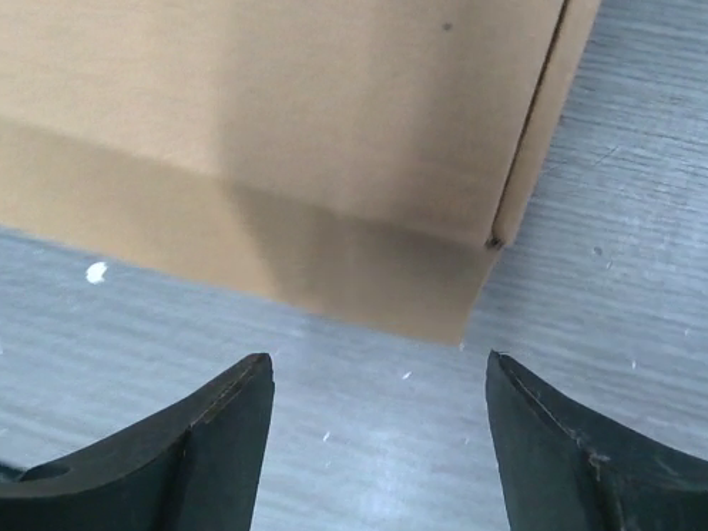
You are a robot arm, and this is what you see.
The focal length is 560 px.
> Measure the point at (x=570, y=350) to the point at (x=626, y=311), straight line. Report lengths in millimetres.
22 millimetres
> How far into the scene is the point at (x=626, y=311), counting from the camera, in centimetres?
17.2 centimetres
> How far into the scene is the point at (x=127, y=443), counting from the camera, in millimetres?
88 millimetres
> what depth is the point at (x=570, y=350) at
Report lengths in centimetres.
18.1 centimetres
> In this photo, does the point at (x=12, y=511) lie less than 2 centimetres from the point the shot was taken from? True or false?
False
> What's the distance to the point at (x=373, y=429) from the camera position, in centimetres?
21.1 centimetres
